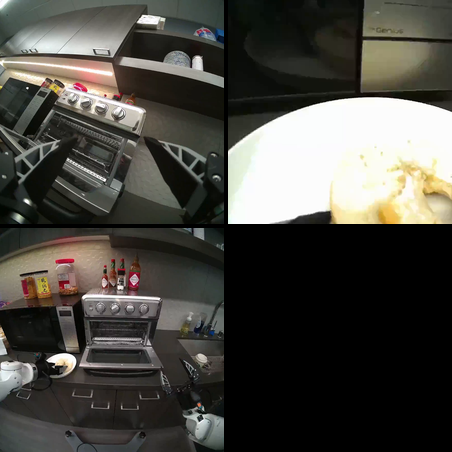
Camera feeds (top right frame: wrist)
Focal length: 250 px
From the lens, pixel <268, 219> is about 122 mm away.
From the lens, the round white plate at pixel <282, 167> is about 140 mm away.
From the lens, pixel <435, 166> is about 121 mm away.
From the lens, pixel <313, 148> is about 147 mm away.
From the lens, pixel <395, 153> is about 129 mm away.
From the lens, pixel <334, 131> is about 152 mm away.
